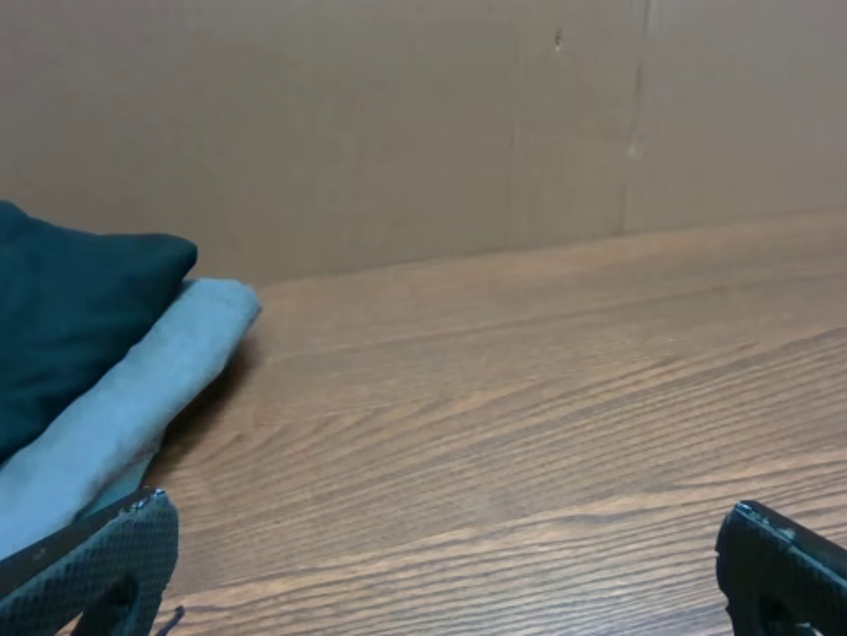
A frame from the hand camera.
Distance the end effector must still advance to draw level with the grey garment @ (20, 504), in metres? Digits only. 0.126
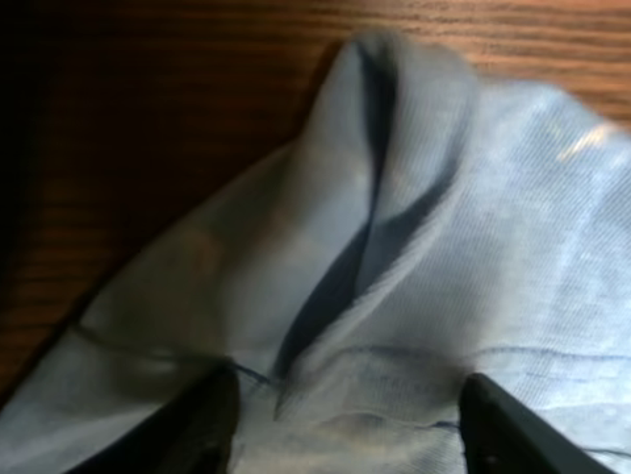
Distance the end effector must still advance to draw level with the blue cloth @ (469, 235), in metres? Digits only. 0.011
